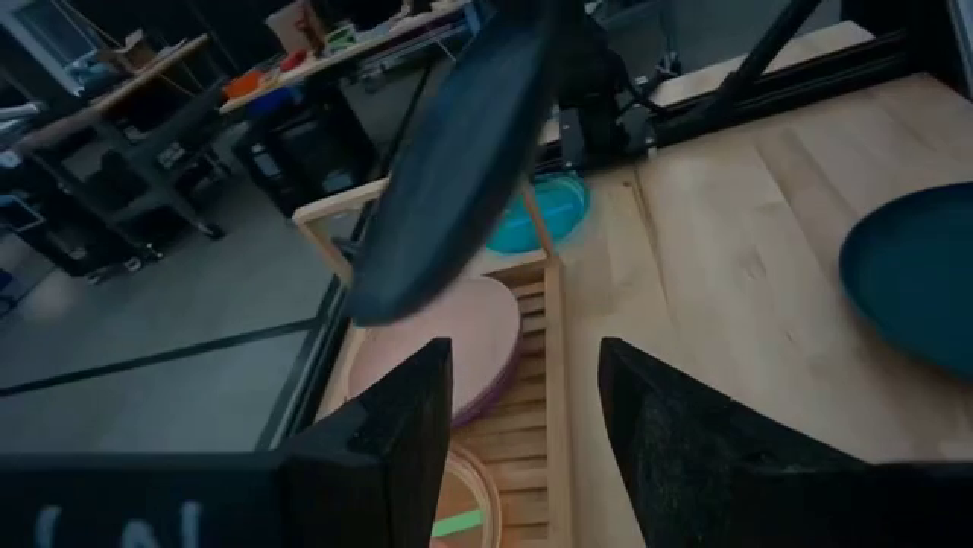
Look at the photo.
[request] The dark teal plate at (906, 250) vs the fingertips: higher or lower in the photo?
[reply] higher
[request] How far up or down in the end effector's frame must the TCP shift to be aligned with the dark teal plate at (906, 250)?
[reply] down: 0.058m
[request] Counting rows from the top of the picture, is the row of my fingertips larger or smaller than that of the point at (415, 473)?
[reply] smaller
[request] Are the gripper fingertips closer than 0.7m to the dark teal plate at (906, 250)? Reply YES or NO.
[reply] YES
